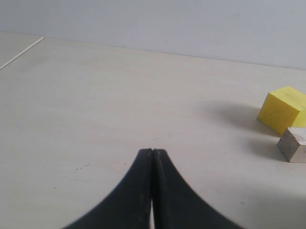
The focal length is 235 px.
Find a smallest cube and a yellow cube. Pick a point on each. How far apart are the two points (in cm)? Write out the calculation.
Smallest cube: at (294, 144), depth ≈ 35.3 cm
Yellow cube: at (283, 111), depth ≈ 39.8 cm
Offset in the image plane ≈ 4.9 cm
Depth offset = 39.8 − 35.3 = 4.5 cm
Total distance = √(offset in the image plane² + depth offset²) = √(4.9² + 4.5²) = 6.7 cm
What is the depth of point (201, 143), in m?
0.381
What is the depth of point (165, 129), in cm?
40.2
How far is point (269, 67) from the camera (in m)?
0.647
